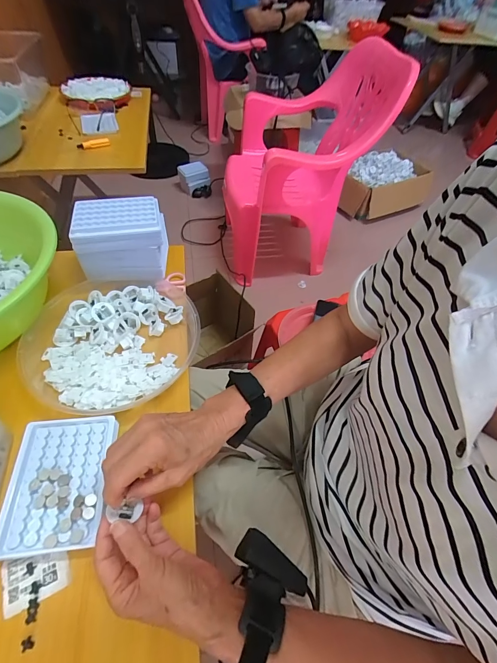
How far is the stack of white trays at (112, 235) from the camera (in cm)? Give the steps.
Edges: (69, 239), (167, 239)
Actual span ≈ 16.3 cm
Span in pixels = 167 − 69 = 98 px
Focal length ≈ 320 px
Distance = focal length × actual span ÷ span in pixels = 320 × 16.3 ÷ 98 = 53.2 cm
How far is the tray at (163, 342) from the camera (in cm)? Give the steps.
Edges: (18, 346), (197, 346)
Actual span ≈ 26.7 cm
Span in pixels = 197 − 18 = 179 px
Distance = focal length × actual span ÷ span in pixels = 320 × 26.7 ÷ 179 = 47.7 cm
